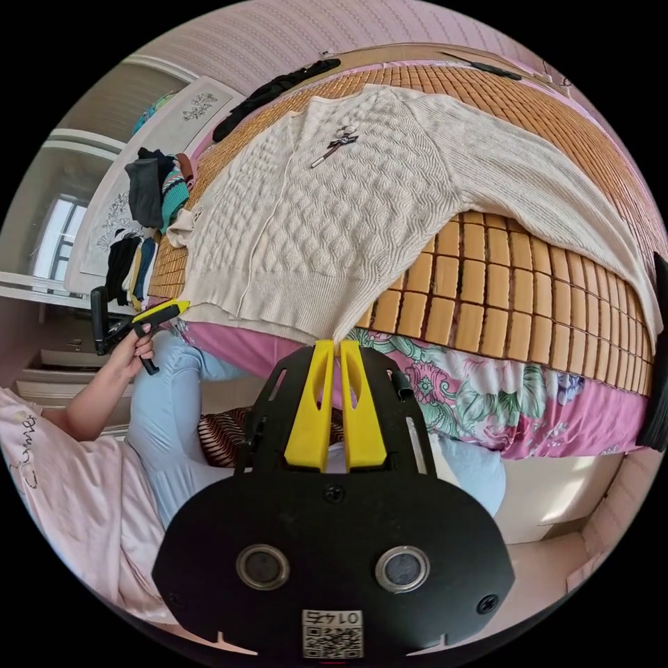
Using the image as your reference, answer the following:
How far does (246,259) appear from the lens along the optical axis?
25.5 centimetres

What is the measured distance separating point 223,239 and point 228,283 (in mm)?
108

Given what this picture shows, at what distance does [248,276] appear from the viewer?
0.815 ft

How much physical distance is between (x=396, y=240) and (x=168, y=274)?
26.30 inches

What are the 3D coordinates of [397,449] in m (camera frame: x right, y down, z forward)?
(0.022, 0.038, 0.059)

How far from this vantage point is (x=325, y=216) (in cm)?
19.9

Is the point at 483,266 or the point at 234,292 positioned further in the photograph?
the point at 234,292

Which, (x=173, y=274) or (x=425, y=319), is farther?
(x=173, y=274)

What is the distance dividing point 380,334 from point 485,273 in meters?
0.110

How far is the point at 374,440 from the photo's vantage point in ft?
0.207

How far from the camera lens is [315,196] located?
0.685ft

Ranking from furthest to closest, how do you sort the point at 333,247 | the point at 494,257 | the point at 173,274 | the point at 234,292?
the point at 173,274 > the point at 234,292 > the point at 333,247 > the point at 494,257

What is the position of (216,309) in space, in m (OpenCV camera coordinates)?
(-0.201, -0.055, 0.290)

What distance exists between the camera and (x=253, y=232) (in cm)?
25.4

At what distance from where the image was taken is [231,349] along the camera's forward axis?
27.5cm

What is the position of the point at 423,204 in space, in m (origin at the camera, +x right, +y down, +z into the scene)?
(0.083, -0.128, 0.144)

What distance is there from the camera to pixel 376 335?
17.2 centimetres

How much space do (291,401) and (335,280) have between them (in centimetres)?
14.0

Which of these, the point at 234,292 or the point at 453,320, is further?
the point at 234,292

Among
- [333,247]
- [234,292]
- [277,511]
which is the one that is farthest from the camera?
[234,292]

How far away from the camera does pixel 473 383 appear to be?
135mm

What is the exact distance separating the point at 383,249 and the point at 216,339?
0.955 ft

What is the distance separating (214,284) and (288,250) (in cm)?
16.9
